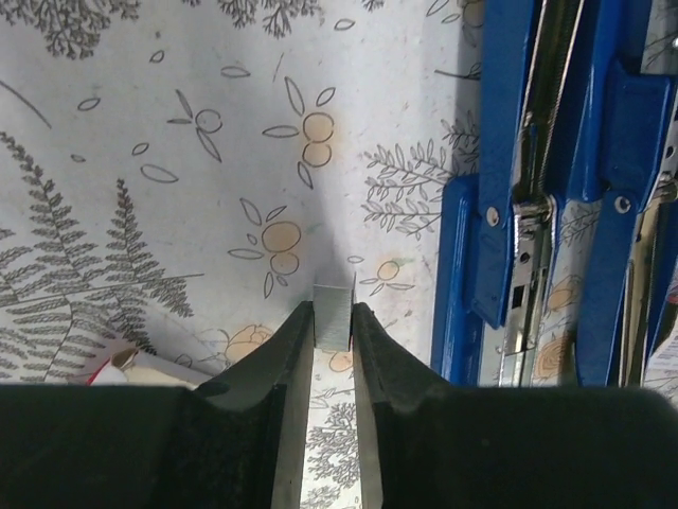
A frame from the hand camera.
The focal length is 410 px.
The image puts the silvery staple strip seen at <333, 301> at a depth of 14.3 cm.
